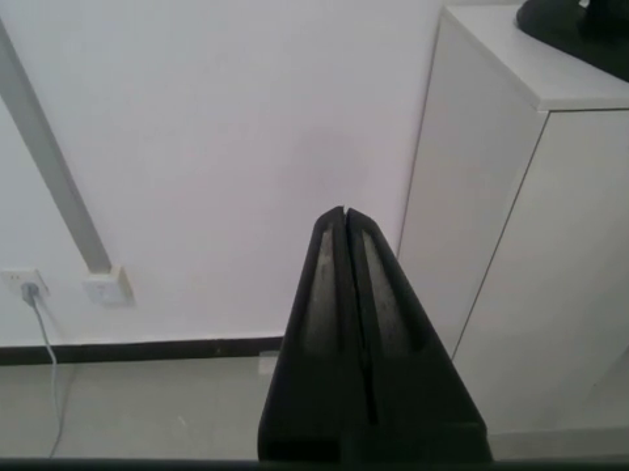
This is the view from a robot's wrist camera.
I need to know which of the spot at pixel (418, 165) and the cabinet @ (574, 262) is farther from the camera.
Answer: The spot at pixel (418, 165).
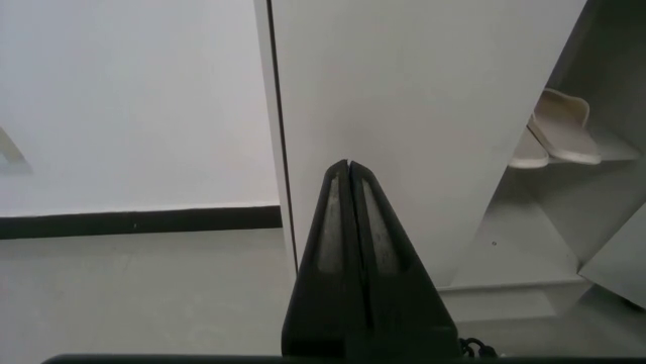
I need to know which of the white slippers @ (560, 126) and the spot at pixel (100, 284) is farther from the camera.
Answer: The spot at pixel (100, 284).
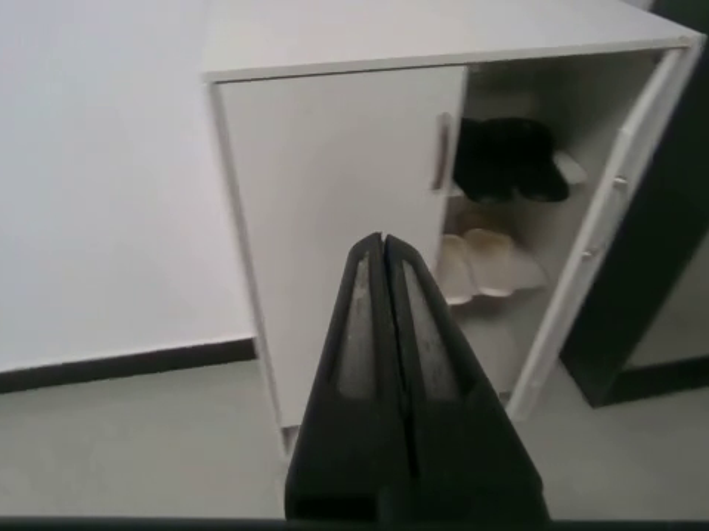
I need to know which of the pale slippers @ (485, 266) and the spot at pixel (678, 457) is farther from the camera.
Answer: The spot at pixel (678, 457).
